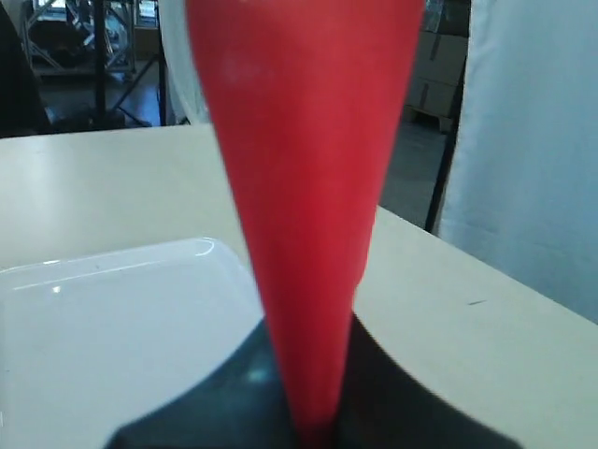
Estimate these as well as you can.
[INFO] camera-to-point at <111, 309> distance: 36.3 cm
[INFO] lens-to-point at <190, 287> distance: 39.8 cm
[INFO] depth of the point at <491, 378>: 34.2 cm
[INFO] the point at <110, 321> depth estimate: 35.2 cm
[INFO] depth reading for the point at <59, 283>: 38.5 cm
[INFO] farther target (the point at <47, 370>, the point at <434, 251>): The point at <434, 251>
